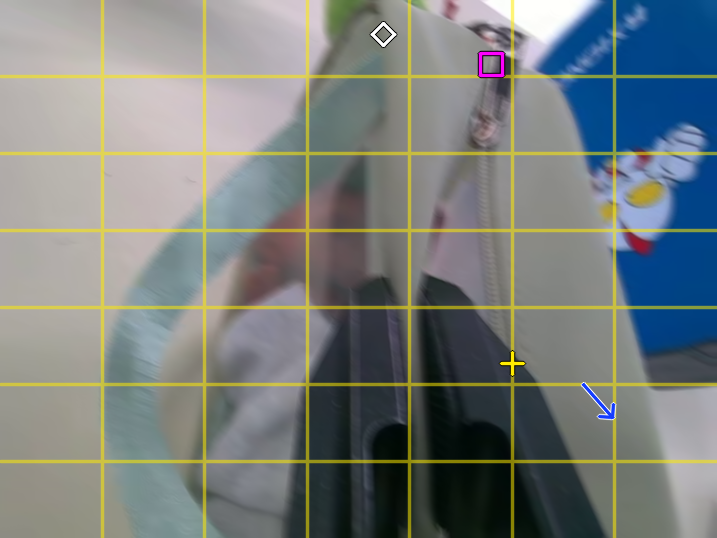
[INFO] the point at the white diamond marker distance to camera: 11 centimetres
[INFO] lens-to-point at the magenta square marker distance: 11 centimetres
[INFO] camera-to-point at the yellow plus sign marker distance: 6 centimetres
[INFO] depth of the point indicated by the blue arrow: 8 centimetres
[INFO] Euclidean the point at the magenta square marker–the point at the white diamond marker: 3 centimetres
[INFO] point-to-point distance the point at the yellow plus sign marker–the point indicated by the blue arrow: 3 centimetres
